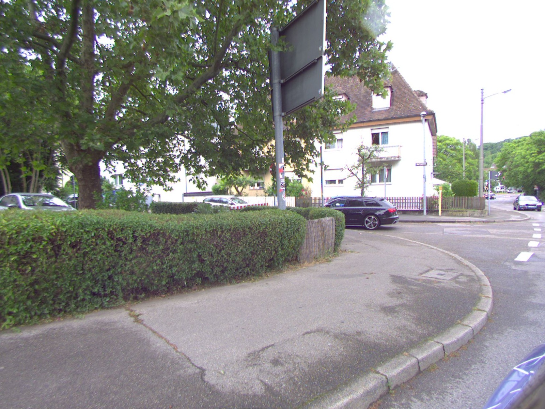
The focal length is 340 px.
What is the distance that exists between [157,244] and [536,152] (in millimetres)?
70370

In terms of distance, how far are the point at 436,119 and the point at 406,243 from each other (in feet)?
65.1

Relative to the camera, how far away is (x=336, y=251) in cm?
807

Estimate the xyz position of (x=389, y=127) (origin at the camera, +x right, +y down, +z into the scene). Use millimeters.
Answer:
(8902, -5631, 26344)

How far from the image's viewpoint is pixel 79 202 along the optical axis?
29.2 feet

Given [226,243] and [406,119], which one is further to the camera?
[406,119]

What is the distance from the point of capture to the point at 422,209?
21911mm

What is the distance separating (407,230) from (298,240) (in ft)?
32.2

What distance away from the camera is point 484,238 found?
12.2m

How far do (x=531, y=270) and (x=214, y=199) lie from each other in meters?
19.8

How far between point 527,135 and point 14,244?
87029 millimetres

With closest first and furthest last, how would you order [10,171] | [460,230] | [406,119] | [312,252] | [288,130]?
[312,252] → [288,130] → [460,230] → [10,171] → [406,119]

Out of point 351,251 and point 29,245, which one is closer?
point 29,245

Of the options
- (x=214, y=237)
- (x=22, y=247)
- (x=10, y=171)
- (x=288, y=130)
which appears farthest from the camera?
(x=10, y=171)

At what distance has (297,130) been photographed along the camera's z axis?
9574 millimetres

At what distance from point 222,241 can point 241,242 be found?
0.37m

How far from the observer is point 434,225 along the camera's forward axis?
16.7 metres

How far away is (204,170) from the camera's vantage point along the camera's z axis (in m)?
12.8

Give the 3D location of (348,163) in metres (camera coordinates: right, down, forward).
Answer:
(6.14, -3.21, 27.72)

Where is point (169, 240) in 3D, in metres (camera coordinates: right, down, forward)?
(-1.31, 0.43, 4.25)

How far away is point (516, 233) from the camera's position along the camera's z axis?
14.0m

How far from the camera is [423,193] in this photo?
83.4 feet

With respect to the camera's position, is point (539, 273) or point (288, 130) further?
point (288, 130)
